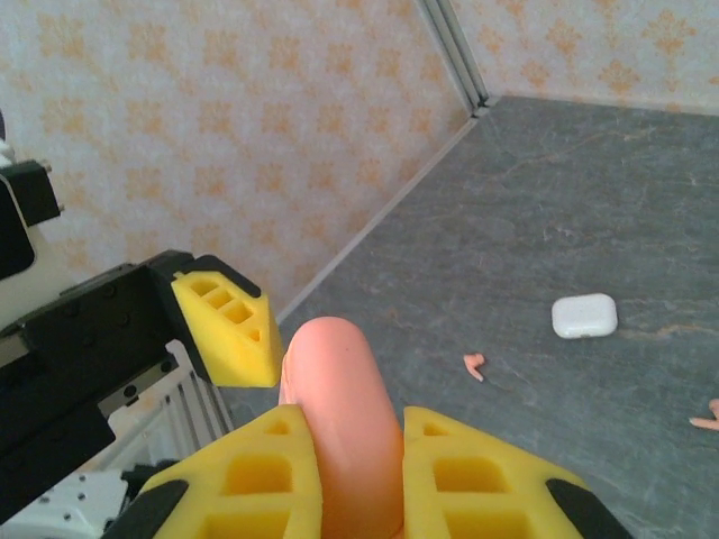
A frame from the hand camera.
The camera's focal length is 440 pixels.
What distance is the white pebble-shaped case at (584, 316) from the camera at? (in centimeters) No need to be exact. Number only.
44
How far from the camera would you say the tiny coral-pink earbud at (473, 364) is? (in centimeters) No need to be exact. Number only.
48
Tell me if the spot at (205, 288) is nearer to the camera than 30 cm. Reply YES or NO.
YES.
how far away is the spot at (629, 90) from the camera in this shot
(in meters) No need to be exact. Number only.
0.60
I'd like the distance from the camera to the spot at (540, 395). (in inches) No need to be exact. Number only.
17
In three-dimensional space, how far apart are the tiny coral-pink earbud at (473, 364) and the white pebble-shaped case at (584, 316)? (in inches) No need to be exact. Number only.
5
